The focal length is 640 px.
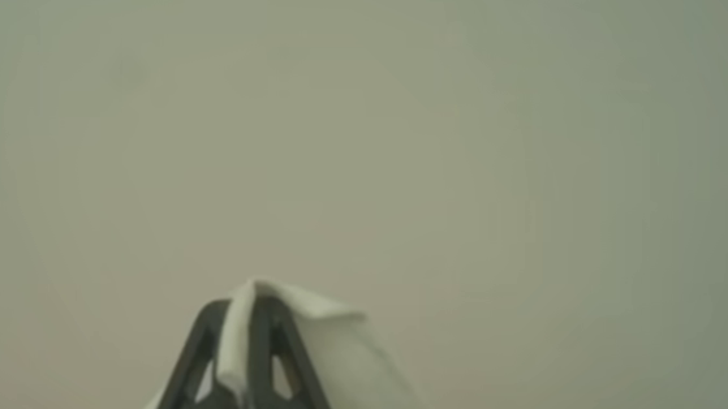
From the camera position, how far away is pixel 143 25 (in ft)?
0.955

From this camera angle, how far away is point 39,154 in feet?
0.961

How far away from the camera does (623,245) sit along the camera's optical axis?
0.328m

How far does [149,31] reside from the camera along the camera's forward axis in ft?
0.957

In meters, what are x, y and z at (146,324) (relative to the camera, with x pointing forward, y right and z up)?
(0.305, -0.108, -0.060)

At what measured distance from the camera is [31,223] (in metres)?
0.297

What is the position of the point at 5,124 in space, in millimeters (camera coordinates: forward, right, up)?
(288, -170, 39)

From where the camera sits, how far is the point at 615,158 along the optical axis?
32.9cm

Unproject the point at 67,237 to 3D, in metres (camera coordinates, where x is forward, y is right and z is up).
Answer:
(0.299, -0.146, -0.016)

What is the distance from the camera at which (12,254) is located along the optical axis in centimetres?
29.6

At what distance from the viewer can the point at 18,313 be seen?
300 millimetres

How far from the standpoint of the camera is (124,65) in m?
0.292
